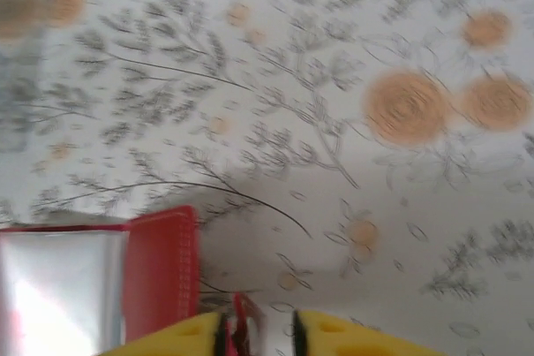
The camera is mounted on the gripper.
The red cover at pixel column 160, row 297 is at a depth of 5 in.
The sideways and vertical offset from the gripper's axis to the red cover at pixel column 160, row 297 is 2 in left and 1 in down.
